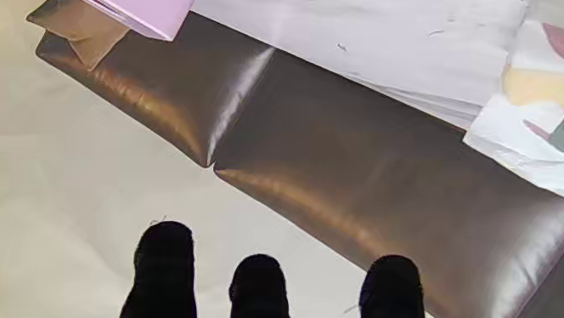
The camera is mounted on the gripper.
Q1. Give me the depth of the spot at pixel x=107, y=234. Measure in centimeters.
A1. 61.9

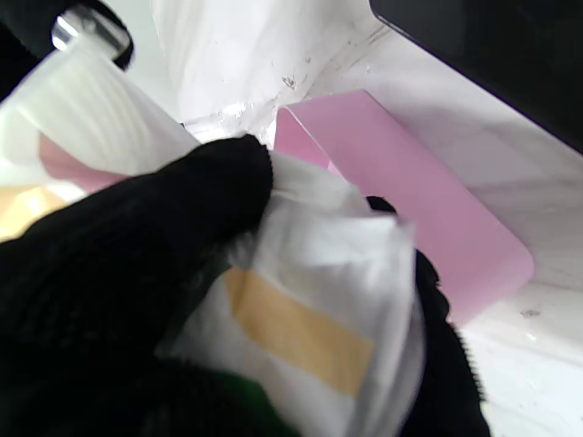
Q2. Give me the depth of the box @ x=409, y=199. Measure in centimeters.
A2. 16.9

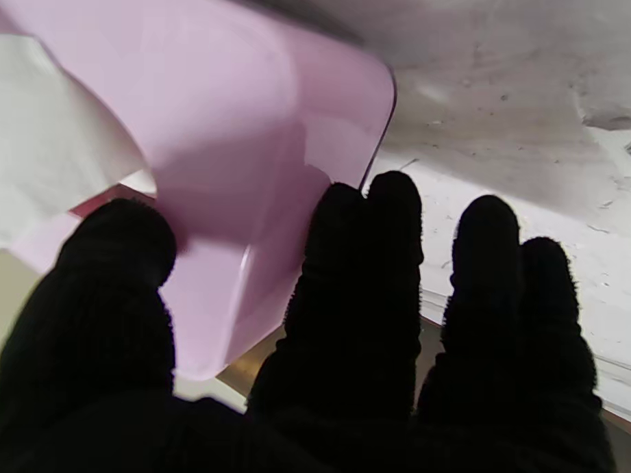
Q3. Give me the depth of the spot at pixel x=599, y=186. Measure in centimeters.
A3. 12.9

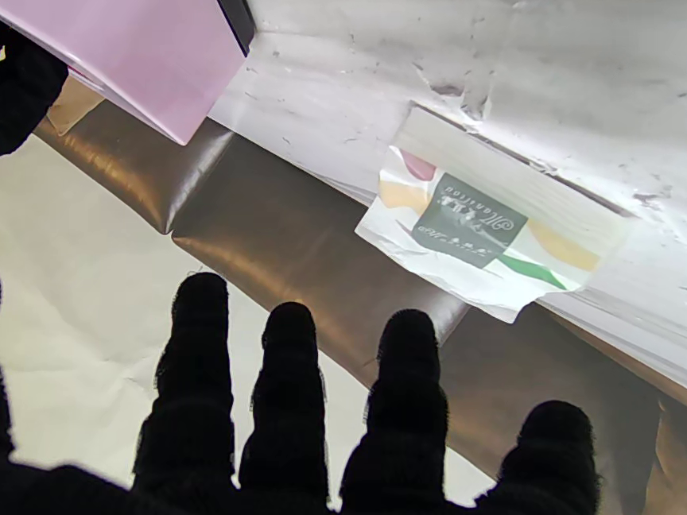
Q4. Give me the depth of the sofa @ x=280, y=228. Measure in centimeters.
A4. 57.9

